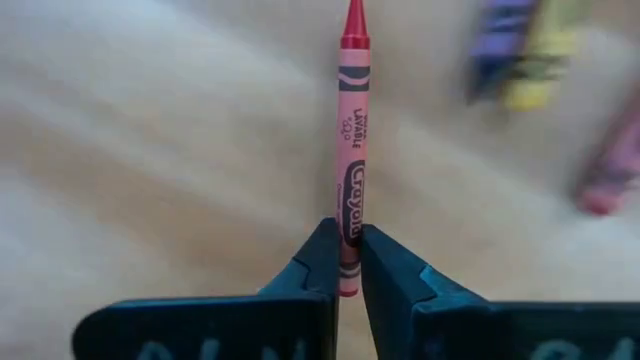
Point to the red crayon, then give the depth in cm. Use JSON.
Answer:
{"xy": [351, 150], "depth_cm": 9.5}

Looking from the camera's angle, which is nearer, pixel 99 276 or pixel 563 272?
pixel 563 272

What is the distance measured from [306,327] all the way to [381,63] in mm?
85

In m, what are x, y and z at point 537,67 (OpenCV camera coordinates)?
(0.060, -0.032, 0.092)

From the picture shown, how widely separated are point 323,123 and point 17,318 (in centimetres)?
21.1

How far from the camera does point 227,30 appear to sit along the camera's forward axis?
10.4 cm

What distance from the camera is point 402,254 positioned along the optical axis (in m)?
0.081

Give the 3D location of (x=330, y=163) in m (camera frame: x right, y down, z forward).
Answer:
(0.002, -0.006, 0.116)

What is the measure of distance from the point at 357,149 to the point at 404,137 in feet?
0.073

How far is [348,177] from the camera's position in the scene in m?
0.097

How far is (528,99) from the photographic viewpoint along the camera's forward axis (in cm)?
9.3

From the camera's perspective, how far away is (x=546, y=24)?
89 mm

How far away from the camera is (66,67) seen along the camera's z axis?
0.387 ft

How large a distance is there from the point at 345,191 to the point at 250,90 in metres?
0.048

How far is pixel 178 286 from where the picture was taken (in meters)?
0.152

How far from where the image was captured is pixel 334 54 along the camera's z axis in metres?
0.102

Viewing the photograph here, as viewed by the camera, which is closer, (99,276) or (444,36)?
(444,36)

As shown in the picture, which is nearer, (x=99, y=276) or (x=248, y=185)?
(x=248, y=185)
